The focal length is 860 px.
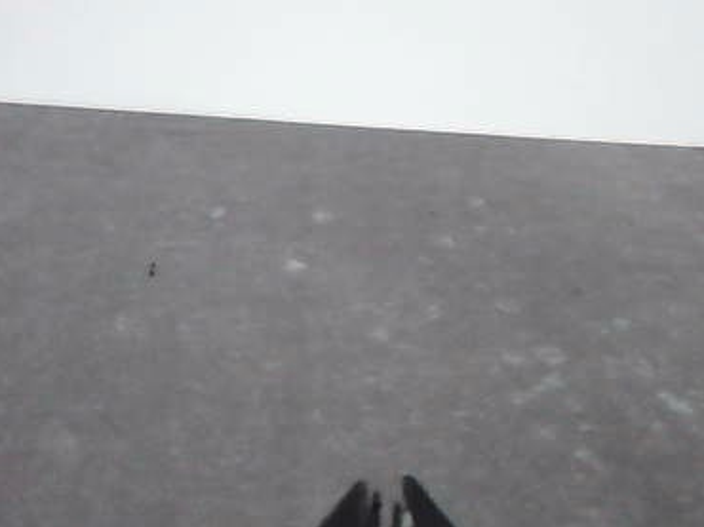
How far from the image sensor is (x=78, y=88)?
2.308 ft

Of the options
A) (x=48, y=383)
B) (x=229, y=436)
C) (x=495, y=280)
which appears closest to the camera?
(x=229, y=436)

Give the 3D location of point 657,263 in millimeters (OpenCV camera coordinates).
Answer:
(190, 0, 533)

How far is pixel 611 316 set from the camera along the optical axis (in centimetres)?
46.4

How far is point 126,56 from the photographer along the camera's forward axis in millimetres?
694

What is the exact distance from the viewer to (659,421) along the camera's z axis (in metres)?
0.38

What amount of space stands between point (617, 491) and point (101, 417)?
0.21 metres

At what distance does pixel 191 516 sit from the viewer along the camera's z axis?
30.6 centimetres

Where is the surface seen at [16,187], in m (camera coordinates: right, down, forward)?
(-0.212, -0.048, 0.560)

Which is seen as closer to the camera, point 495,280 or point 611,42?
point 495,280

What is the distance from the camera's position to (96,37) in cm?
68.7

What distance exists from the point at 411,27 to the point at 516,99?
0.351ft

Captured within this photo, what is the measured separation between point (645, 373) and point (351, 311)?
150 millimetres

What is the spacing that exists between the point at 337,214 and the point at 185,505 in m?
0.28

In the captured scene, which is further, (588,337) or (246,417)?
(588,337)

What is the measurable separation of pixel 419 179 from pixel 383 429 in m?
0.30

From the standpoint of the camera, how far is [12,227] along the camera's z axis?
0.51 meters

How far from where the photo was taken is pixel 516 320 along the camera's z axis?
1.489ft

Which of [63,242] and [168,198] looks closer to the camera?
[63,242]

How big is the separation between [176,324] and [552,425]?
185 millimetres

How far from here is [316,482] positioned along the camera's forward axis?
0.33m

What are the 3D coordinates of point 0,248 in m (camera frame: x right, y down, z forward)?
(-0.191, -0.008, 0.482)

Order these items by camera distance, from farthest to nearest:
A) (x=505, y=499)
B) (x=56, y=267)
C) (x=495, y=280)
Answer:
1. (x=495, y=280)
2. (x=56, y=267)
3. (x=505, y=499)
